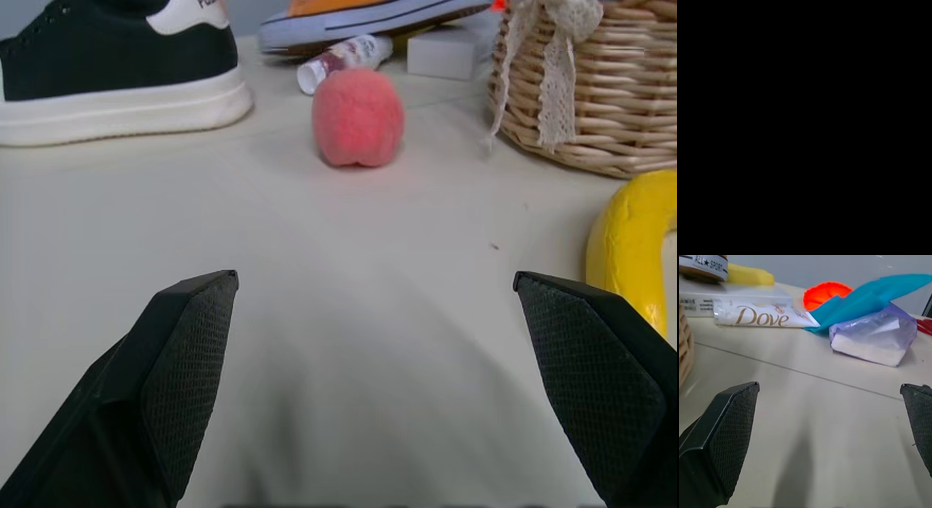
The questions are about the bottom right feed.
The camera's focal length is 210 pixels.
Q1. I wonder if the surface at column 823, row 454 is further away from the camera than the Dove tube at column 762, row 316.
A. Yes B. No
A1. B. No

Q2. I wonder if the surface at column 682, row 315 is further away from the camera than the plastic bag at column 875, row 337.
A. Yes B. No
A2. B. No

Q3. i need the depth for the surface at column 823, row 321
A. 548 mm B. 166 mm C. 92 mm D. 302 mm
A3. D. 302 mm

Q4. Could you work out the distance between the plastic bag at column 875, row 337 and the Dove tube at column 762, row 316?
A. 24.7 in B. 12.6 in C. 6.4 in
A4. C. 6.4 in

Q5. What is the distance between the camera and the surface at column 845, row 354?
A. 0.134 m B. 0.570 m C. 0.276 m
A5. C. 0.276 m

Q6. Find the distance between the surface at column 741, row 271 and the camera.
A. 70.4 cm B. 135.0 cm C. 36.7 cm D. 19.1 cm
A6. C. 36.7 cm

